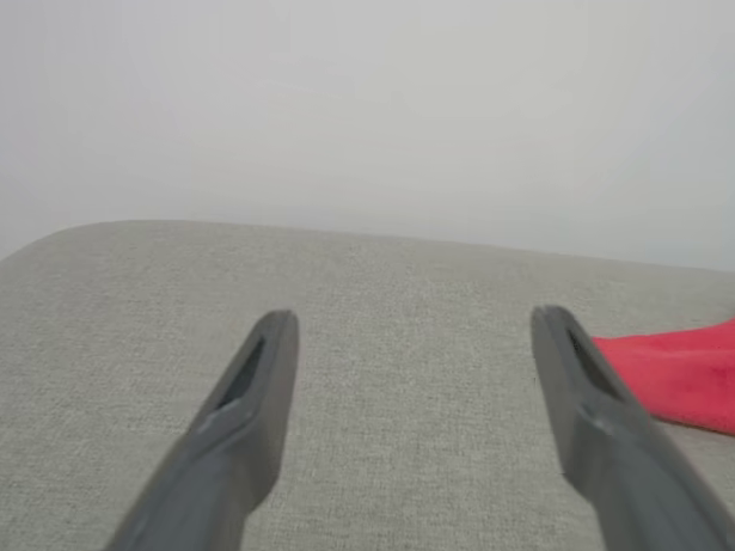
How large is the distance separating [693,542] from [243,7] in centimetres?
57.4

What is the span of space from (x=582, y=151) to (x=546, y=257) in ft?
0.58

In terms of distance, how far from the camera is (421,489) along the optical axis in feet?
0.89

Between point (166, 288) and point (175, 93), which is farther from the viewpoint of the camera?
point (175, 93)

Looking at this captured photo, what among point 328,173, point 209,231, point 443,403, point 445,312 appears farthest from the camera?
point 328,173

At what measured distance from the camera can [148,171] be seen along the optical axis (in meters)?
0.63

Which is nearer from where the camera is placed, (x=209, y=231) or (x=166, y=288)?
(x=166, y=288)

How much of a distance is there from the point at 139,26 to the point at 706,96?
553 millimetres

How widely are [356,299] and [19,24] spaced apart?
0.43 m

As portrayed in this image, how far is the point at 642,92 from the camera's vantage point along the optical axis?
0.55 metres

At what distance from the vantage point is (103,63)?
22.73 inches

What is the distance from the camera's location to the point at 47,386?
1.102ft

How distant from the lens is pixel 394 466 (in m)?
0.28

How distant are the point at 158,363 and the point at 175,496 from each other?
11.39 inches

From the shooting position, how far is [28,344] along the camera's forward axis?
0.37 meters

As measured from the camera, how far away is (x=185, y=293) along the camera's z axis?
416 millimetres

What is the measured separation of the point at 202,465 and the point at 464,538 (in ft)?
0.66

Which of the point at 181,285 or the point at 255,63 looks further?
the point at 255,63

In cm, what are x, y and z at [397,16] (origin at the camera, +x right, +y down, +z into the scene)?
(2.7, -24.1, 53.5)

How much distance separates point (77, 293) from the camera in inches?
16.55

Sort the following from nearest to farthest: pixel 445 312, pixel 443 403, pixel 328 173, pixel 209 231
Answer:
pixel 443 403, pixel 445 312, pixel 209 231, pixel 328 173

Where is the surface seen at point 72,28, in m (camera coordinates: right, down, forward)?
(-0.277, -0.233, 0.560)

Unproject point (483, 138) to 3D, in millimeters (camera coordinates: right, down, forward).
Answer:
(118, -140, 589)
